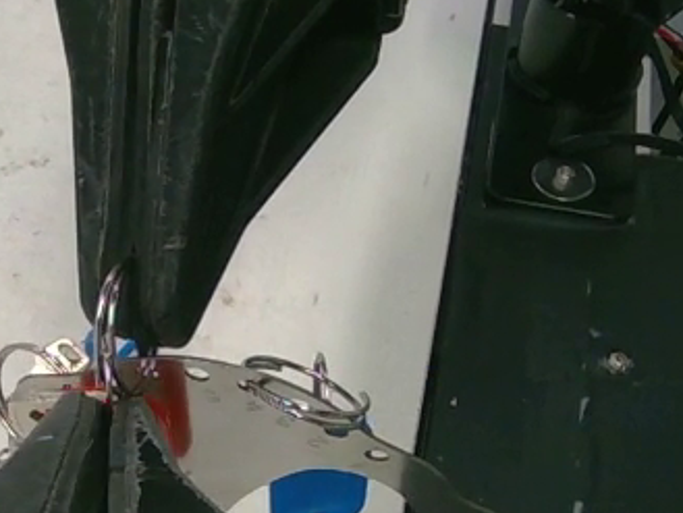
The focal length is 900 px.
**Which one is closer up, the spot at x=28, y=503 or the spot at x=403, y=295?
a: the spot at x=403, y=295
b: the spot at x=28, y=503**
b

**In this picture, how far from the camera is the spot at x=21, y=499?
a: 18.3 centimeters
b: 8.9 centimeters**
b

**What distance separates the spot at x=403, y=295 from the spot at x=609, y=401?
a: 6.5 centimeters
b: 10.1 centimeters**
b

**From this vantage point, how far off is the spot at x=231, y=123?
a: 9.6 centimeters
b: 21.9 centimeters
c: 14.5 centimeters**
c

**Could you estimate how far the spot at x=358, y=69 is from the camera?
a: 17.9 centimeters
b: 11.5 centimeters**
a

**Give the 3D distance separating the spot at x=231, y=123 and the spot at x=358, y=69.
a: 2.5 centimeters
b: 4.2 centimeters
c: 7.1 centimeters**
b

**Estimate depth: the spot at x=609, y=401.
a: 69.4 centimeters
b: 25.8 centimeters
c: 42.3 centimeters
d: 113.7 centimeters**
c

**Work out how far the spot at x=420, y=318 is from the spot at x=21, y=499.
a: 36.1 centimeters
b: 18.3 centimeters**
a

